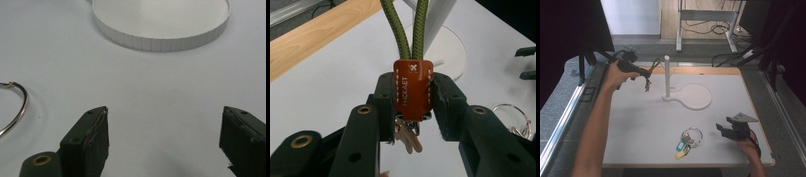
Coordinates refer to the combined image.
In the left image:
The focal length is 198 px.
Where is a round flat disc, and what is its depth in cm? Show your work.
Location: (162, 23)
Edges: (96, 26), (226, 26)
Size in the image = 226 − 96 = 130 px
Real size ≈ 14.9 cm
Distance = focal length × real size / size in the image = 198 × 14.9 / 130 = 22.7 cm
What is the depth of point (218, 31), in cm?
21.9
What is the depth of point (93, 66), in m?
0.194
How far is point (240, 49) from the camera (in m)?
0.212
